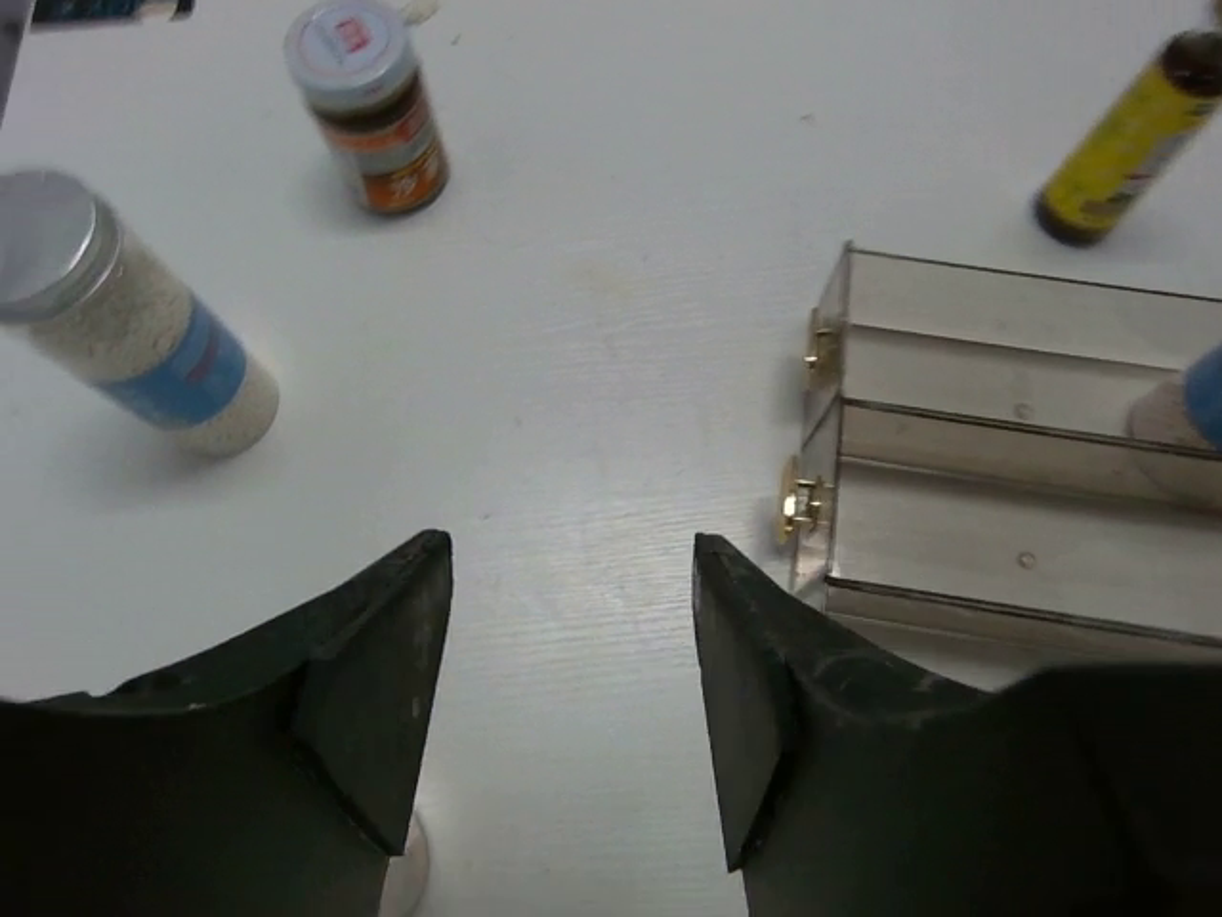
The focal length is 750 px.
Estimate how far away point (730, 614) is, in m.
0.109
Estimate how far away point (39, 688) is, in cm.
34.7
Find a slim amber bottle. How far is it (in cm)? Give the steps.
Position in the image: (1173, 96)
Edge pixels: (1109, 111), (1168, 163)
Span in the image = sqrt((1168 - 1109)^2 + (163 - 111)^2) = 79 px
True span ≈ 3.7 cm
Distance from the camera = focal length * true span / span in the image = 750 * 3.7 / 79 = 35.1 cm
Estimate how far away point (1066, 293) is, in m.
0.348
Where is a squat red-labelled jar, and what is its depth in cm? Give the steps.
Position in the image: (350, 56)
Edge pixels: (319, 121), (425, 88)
Span in the image = sqrt((425 - 319)^2 + (121 - 88)^2) = 111 px
True span ≈ 5.6 cm
Distance from the camera = focal length * true span / span in the image = 750 * 5.6 / 111 = 37.8 cm
